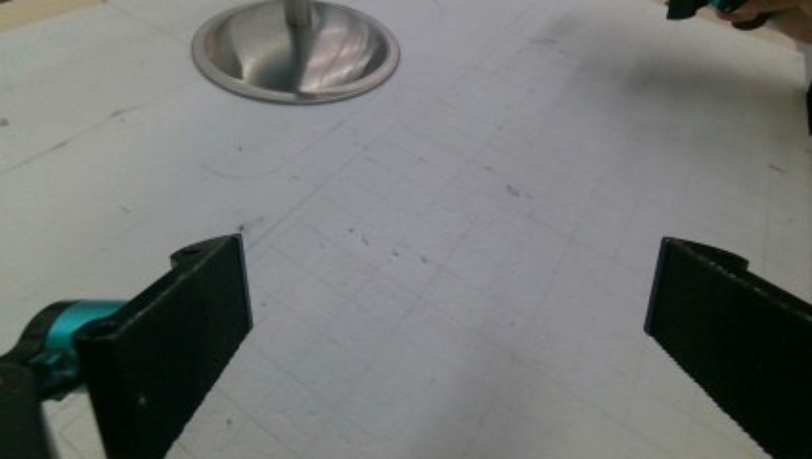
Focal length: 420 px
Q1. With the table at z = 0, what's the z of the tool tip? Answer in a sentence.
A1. The tool tip's height over the table is 72 millimetres.

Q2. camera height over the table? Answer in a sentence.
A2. The lens's height over the table is 163 millimetres.

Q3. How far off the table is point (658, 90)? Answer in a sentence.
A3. Point (658, 90) is 0 millimetres above the table.

